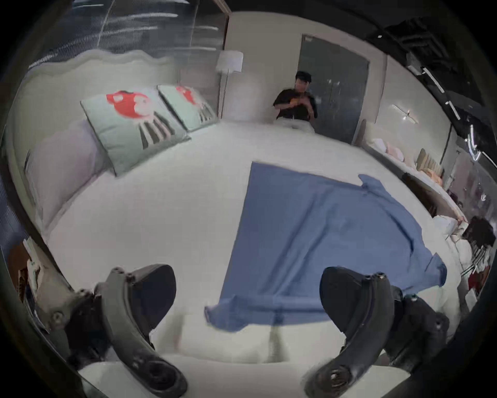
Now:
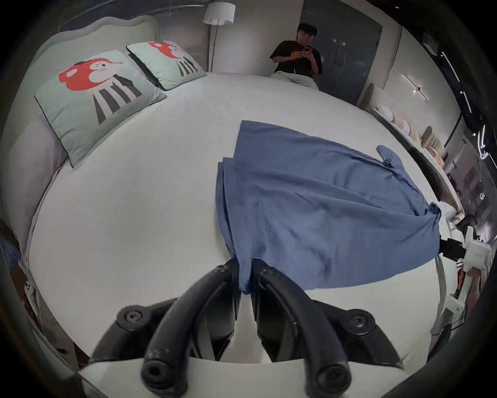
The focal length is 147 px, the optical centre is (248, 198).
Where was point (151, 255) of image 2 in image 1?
[195, 232]
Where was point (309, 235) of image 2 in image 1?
[296, 225]
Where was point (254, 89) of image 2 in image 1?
[259, 136]
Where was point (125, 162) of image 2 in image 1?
[169, 180]
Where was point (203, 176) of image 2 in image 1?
[229, 193]
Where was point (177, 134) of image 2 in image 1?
[207, 167]
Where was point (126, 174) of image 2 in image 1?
[171, 187]
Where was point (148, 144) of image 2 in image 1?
[186, 171]
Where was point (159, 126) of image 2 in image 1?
[191, 160]
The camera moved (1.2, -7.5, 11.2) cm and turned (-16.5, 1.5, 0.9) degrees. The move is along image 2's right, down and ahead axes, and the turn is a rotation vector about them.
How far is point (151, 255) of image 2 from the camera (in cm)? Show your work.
Match in image 1: (195, 232)
Lens distortion: too large to triangulate
Depth by eye ≈ 13.7 cm
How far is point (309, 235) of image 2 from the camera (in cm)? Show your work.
Match in image 1: (296, 225)
Lens distortion: small
Without the rotation = (296, 225) rotated by (16.5, -1.5, -0.9) degrees = (291, 182)
Parallax in y = 182 - 235 = -53 px
Pixels from centre = 182 - 198 = -16 px
Depth = (focal length · move down - pixels from centre · move ahead) / parallax = (147 · (-7.5) - (-16) · 11.2) / (-53) = (-1102.5 - (-179.2)) / (-53) = -923.3 / (-53) = 17.4 cm
